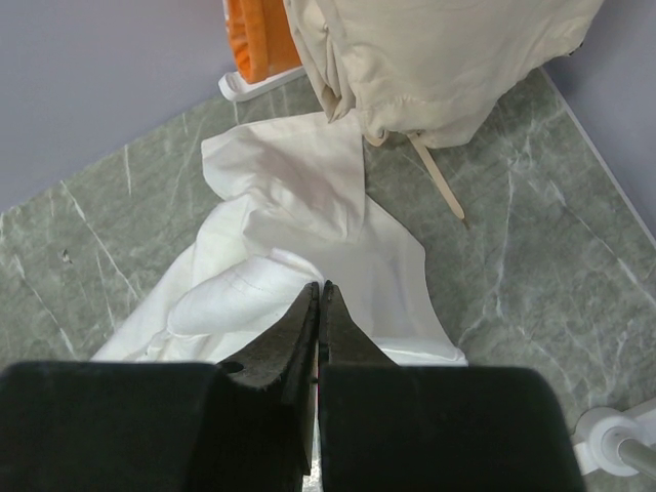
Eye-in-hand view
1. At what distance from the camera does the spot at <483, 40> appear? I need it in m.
0.246
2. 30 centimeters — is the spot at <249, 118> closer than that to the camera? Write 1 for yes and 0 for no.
0
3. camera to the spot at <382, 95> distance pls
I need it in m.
0.265
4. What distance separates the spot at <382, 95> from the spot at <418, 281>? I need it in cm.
23.8
